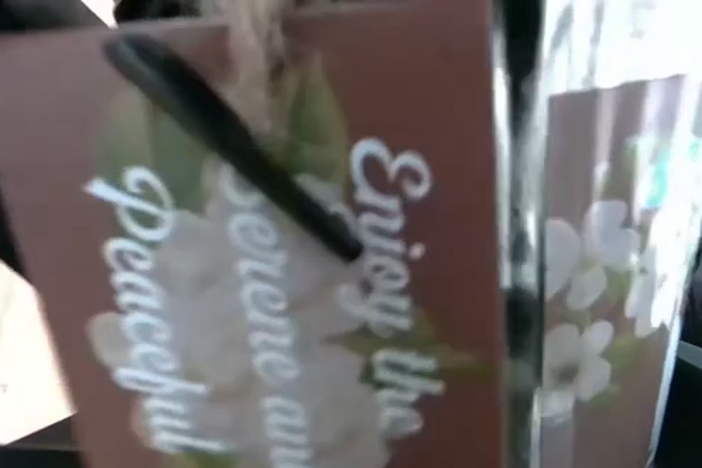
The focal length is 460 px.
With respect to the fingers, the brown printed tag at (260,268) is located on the left.
